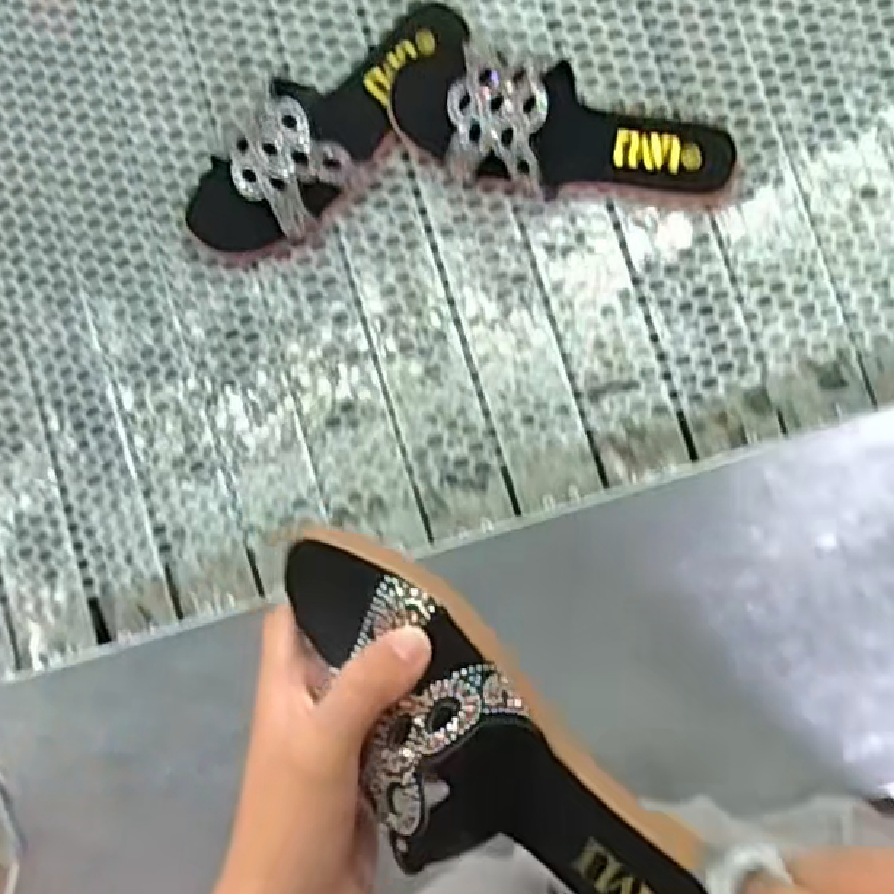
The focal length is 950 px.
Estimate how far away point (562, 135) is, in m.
0.633
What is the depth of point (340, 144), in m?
0.647
